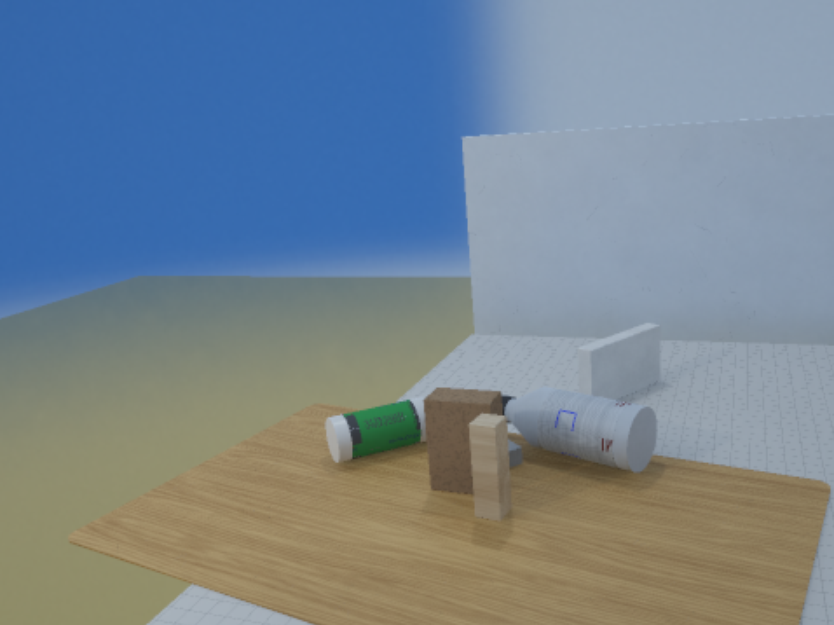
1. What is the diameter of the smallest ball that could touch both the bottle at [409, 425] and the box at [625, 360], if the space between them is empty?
about 15.1 cm
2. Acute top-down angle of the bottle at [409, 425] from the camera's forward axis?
about 69°
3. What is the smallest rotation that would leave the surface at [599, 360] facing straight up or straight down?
about 90°
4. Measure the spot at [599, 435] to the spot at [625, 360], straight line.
about 23.0 cm
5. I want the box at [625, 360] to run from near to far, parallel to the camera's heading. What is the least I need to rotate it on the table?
about 53°
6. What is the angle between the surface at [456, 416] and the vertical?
about 0°
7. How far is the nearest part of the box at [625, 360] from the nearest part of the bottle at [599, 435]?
about 8.5 cm
